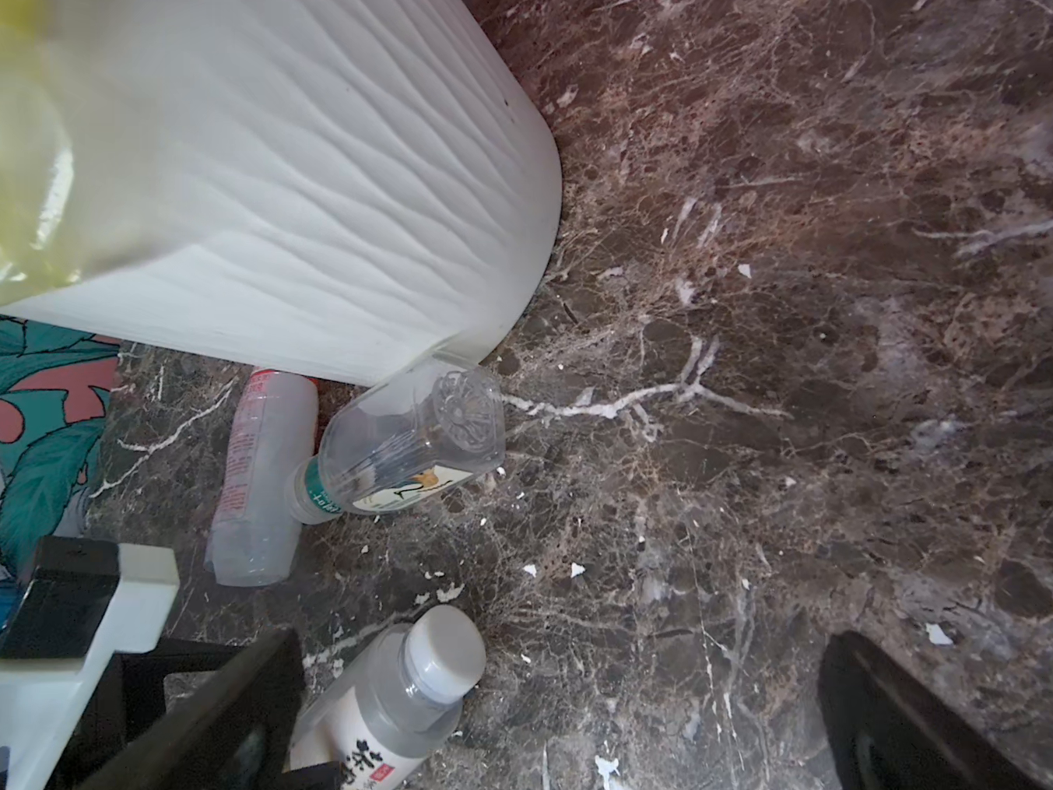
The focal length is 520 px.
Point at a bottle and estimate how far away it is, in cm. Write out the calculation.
Location: (384, 715)
Endpoints: (339, 761), (473, 626)
Span in pixels = √((473 − 339)² + (761 − 626)²) = 190 px
Real span ≈ 8.6 cm
Distance from the camera = focal length × real span ÷ span in pixels = 520 × 8.6 ÷ 190 = 23.5 cm
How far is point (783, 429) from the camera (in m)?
0.235
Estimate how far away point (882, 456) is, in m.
0.213
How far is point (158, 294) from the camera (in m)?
0.194
